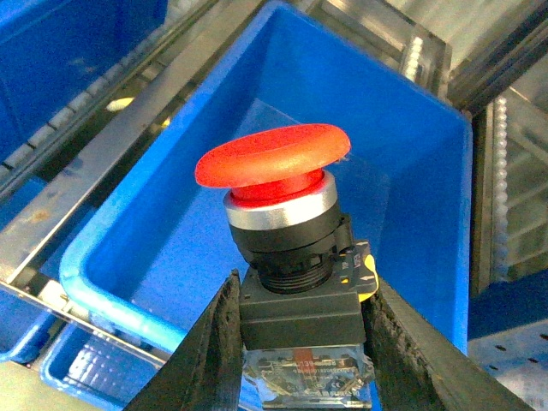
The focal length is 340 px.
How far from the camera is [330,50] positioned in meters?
0.505

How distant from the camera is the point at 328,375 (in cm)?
9.0

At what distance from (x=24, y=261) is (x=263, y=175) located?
1.105 feet

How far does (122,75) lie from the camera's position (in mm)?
519

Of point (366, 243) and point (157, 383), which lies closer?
point (157, 383)

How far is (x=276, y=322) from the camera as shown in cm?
8.4

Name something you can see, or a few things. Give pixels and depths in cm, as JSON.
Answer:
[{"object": "box", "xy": [101, 301], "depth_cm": 21.4}, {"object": "red button", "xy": [272, 159], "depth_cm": 7.3}, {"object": "yellow button", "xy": [369, 260], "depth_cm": 8.8}]

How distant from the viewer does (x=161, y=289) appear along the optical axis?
15.38 inches

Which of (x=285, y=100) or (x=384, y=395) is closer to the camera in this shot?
(x=384, y=395)

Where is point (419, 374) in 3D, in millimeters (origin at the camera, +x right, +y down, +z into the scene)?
(28, 32, 65)

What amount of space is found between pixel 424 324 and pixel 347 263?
0.023 m

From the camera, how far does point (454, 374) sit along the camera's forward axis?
62mm

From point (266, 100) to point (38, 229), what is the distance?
1.306 feet

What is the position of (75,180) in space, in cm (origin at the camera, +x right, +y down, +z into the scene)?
(-22.4, -3.3, 38.2)

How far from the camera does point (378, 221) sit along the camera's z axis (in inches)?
22.74

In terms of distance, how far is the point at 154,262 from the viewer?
402mm

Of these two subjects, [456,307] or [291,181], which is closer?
[291,181]
